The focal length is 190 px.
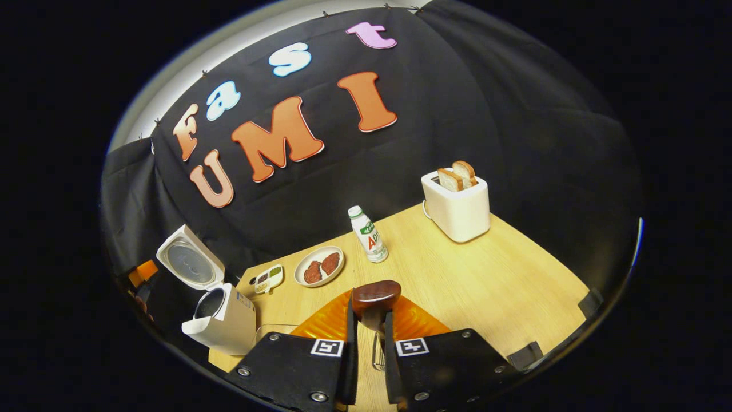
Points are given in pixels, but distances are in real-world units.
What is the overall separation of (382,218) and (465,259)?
50.0cm

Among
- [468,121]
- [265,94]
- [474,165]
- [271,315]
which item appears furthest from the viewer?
[474,165]

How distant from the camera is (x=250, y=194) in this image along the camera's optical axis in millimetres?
741

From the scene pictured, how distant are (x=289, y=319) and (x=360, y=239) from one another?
0.343 metres

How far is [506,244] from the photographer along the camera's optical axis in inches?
13.64

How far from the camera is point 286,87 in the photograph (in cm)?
53.3

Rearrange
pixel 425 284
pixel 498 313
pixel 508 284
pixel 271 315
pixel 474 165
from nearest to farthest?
pixel 498 313, pixel 508 284, pixel 425 284, pixel 271 315, pixel 474 165

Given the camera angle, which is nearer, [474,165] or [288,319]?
[288,319]

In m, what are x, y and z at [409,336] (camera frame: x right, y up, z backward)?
(0.023, -0.077, -0.075)

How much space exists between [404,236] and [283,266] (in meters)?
0.534

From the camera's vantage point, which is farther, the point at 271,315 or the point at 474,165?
the point at 474,165

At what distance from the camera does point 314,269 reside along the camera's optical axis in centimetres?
57.3

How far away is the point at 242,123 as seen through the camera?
574 mm

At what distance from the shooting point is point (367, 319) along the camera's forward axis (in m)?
0.102

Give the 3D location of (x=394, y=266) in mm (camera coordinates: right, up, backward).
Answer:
(73, -173, -470)

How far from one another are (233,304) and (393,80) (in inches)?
42.08

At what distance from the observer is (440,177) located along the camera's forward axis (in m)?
0.458

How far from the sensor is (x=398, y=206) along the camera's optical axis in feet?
2.689

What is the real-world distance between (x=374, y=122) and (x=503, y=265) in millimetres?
691

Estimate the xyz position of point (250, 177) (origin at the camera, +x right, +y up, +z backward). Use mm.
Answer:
(-533, 169, -699)

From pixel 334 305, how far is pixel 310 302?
16.78 inches

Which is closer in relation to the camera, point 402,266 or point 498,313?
point 498,313

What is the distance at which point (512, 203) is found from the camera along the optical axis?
2.337 feet
